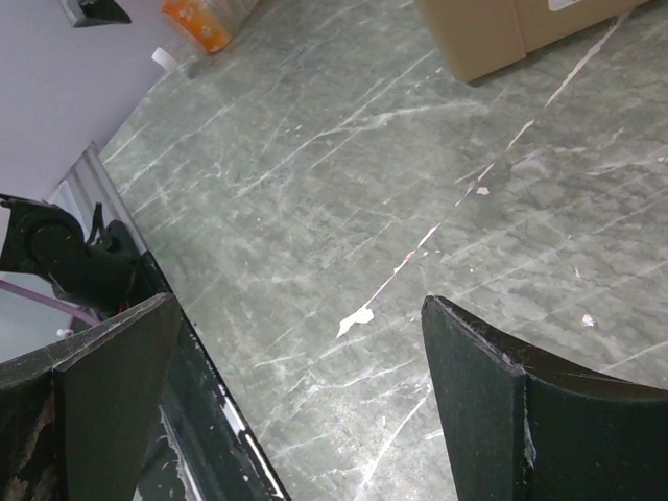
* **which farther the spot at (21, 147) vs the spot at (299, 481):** spot at (21, 147)
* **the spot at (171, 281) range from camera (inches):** 18.5
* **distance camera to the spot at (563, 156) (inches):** 12.3
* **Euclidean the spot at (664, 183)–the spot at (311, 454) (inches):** 11.3
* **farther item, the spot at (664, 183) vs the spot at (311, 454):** spot at (311, 454)
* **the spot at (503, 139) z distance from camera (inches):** 13.3
